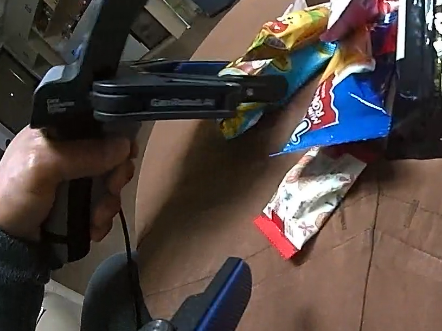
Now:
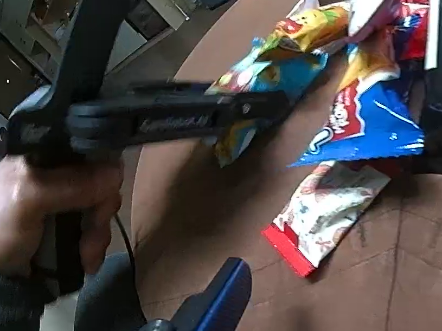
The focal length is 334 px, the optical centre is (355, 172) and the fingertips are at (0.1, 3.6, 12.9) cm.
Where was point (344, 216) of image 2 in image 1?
[325, 202]
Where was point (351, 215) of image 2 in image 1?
[332, 201]
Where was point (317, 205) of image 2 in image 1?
[300, 192]
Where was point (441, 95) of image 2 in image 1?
[409, 83]
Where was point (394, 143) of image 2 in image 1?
[365, 129]
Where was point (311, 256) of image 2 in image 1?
[294, 240]
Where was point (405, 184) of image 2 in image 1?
[381, 169]
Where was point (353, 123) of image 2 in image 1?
[329, 113]
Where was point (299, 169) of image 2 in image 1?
[285, 159]
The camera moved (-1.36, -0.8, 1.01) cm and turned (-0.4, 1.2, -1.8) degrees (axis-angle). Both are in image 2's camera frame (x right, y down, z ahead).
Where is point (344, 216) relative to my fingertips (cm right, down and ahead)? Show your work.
Match in image 1: (325, 202)
Lens distortion: small
Without the rotation = (325, 202) rotated by (0.4, -1.2, 1.8) degrees = (317, 199)
Shift in x = 317 - 344 = -27 px
Pixels from centre = 317 - 355 = -38 px
Depth = (focal length * move right - pixels from centre * move ahead) / shift = (334 * (-1.36) - (-38) * 1.01) / (-27) = (-454.24 - (-38.38)) / (-27) = -415.86 / (-27) = 15.4 cm
Right of the camera = (x - centre x) * depth / focal length = (344 - 355) * 15.4 / 334 = -0.5 cm
Down from the camera = (y - centre y) * depth / focal length = (216 - 172) * 15.4 / 334 = 2.0 cm
From the fingertips = (right, down, depth) - fingertips = (-0.5, 2.0, 15.4) - (0.1, 3.6, 12.9) = (-0.6, -1.6, 2.5) cm
Between the fingers? no
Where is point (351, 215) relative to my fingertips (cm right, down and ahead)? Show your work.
Match in image 1: (332, 201)
Lens distortion: small
Without the rotation = (332, 201) rotated by (0.4, -1.2, 1.8) degrees = (324, 198)
Shift in x = 324 - 351 = -27 px
Pixels from centre = 324 - 355 = -31 px
Depth = (focal length * move right - pixels from centre * move ahead) / shift = (334 * (-1.36) - (-31) * 1.01) / (-27) = (-454.24 - (-31.31)) / (-27) = -422.93 / (-27) = 15.7 cm
Right of the camera = (x - centre x) * depth / focal length = (351 - 355) * 15.7 / 334 = -0.2 cm
Down from the camera = (y - centre y) * depth / focal length = (215 - 172) * 15.7 / 334 = 2.0 cm
From the fingertips = (right, down, depth) - fingertips = (-0.2, 2.0, 15.7) - (0.1, 3.6, 12.9) = (-0.3, -1.6, 2.8) cm
Between the fingers? no
